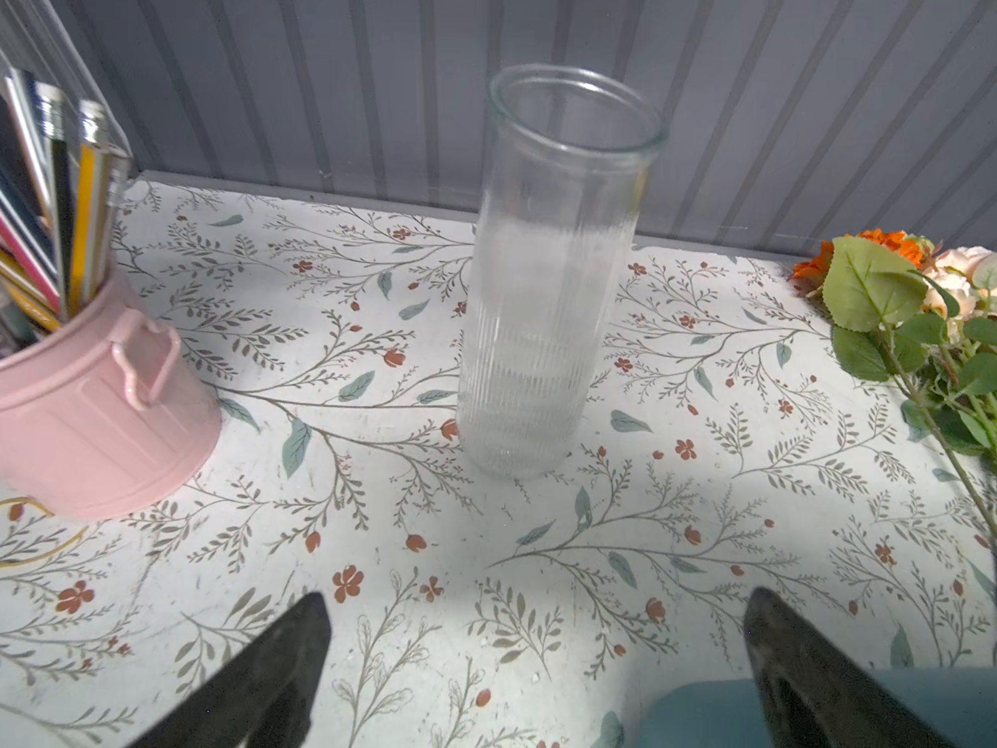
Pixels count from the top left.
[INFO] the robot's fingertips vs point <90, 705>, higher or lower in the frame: Higher
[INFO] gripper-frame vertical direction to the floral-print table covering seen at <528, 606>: Down
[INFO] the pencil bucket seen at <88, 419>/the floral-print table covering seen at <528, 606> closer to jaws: The floral-print table covering
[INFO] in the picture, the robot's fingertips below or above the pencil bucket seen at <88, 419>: Below
